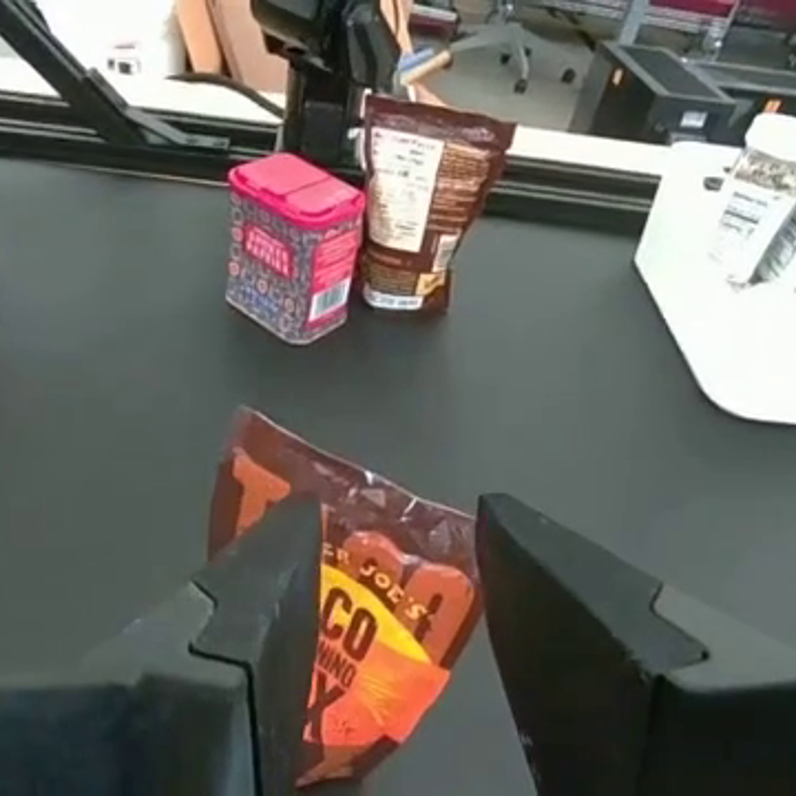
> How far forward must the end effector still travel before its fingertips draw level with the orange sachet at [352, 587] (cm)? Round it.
6 cm
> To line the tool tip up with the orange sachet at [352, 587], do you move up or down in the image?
Down
